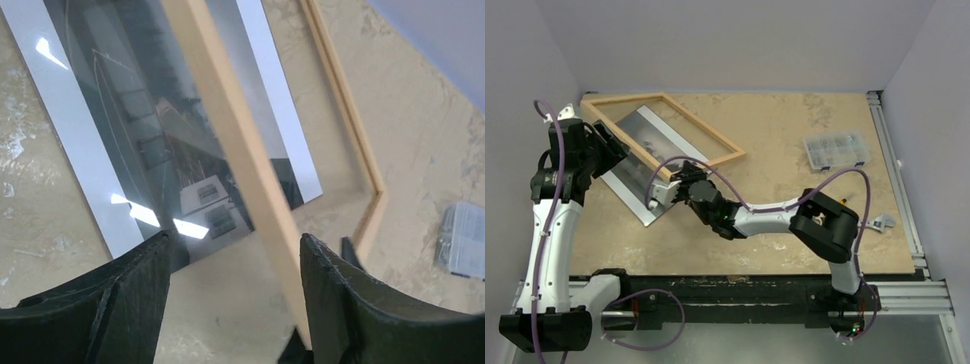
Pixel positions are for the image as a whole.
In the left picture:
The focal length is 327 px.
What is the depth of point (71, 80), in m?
0.338
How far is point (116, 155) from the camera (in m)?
0.357
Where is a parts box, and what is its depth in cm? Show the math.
Position in the image: (477, 244)
Endpoints: (469, 277), (483, 208)
Size in pixels = sqrt((483 - 469)^2 + (277 - 208)^2) = 70 px
Physical size: about 14.0 cm
Distance from the camera = focal length * physical size / size in pixels = 327 * 14.0 / 70 = 65.4 cm
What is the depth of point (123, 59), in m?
0.361
